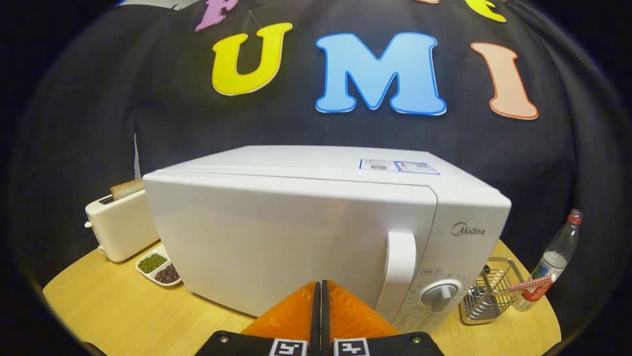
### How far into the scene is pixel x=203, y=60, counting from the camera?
0.617 metres.

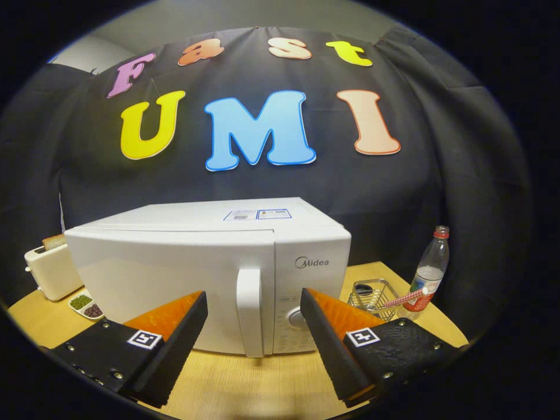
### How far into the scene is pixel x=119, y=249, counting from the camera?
0.142 metres.

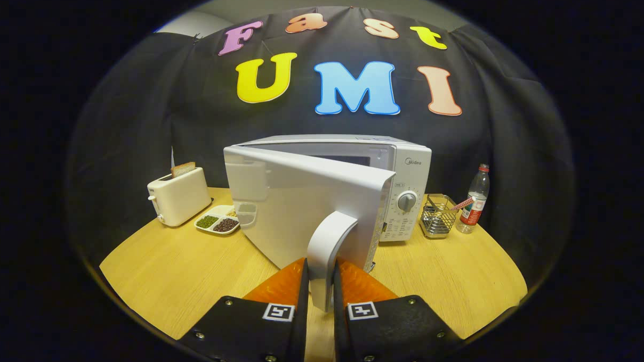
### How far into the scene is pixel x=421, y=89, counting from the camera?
0.545 metres.

